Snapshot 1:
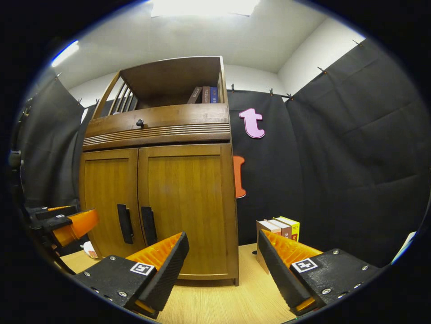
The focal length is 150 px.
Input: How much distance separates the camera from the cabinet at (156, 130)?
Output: Its depth is about 43.4 cm.
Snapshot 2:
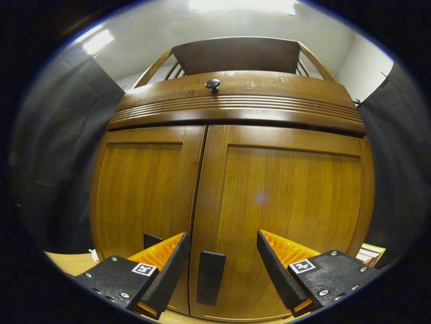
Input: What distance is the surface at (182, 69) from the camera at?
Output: Roughly 65.1 cm from the viewpoint.
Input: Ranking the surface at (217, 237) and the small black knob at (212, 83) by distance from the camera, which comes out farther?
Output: The small black knob at (212, 83) is the more distant one.
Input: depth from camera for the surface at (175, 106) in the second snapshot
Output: Roughly 26.8 cm.
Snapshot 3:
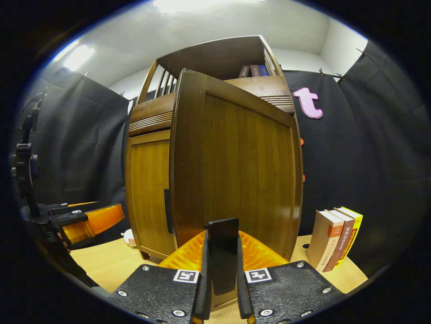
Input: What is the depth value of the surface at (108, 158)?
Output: 98.9 cm.
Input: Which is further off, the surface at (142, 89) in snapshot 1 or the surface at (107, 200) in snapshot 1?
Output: The surface at (142, 89) in snapshot 1, it's more distant.
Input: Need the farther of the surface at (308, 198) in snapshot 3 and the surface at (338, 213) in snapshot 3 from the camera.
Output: The surface at (308, 198) in snapshot 3 is the farther one.
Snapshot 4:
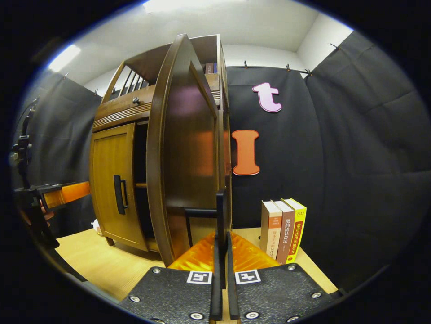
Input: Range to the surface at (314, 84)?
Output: 77.7 cm, roughly.
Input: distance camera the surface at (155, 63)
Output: 65.6 cm.
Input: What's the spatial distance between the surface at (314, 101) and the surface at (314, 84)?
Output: About 18.1 cm, straight-line.
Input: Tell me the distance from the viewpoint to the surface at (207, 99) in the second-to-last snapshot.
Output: The depth is 17.1 cm.
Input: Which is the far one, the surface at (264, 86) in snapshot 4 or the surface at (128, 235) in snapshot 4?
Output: The surface at (264, 86) in snapshot 4 sits farther back.
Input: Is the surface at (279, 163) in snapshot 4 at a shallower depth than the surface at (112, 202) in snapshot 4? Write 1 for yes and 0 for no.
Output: 0
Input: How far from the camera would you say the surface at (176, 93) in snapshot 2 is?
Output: 28.4 cm or so.
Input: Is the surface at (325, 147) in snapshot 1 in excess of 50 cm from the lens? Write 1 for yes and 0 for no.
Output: 1
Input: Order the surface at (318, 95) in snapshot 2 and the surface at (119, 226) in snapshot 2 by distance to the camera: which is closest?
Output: Should be the surface at (318, 95) in snapshot 2.
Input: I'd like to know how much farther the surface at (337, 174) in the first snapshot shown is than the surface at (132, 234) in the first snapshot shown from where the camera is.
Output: 32.0 cm.
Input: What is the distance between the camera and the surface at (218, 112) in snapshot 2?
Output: Close to 23.7 cm.
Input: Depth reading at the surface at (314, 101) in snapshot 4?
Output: It's about 81.0 cm away.
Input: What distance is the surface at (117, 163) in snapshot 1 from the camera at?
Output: 40.7 cm or so.
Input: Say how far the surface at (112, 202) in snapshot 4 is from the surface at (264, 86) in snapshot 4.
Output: Straight line: 120.3 cm.
